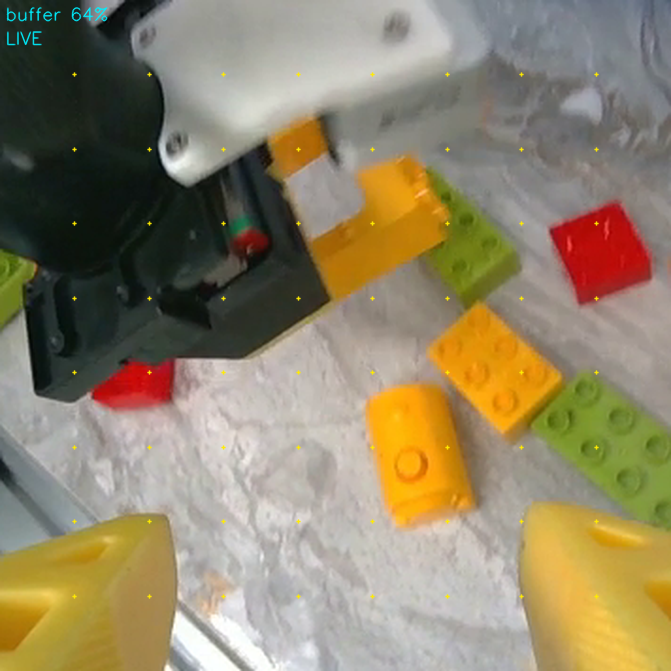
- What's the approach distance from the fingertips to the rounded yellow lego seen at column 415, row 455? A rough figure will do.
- 15cm.
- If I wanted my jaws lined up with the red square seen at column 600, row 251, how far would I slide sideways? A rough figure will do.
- From here, 11cm to the right.
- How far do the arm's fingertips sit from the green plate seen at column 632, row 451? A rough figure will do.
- Distance is 21cm.
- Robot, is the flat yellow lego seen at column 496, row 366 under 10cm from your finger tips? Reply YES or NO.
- NO.
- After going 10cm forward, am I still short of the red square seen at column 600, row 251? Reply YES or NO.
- YES.
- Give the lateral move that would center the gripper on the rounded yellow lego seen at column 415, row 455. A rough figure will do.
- Probably 3cm to the right.
